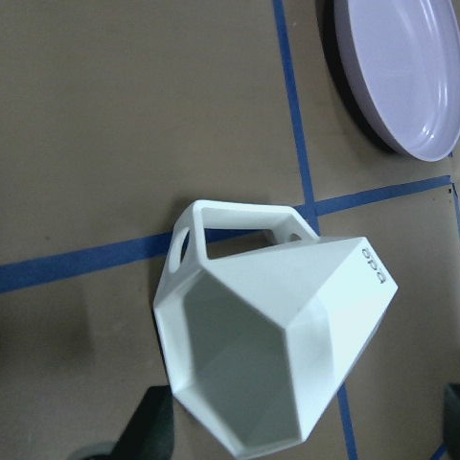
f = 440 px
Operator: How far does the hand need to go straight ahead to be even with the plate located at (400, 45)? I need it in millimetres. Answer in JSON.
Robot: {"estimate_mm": 253}
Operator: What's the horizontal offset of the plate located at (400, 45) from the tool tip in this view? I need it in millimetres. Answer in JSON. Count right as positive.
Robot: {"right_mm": 98}
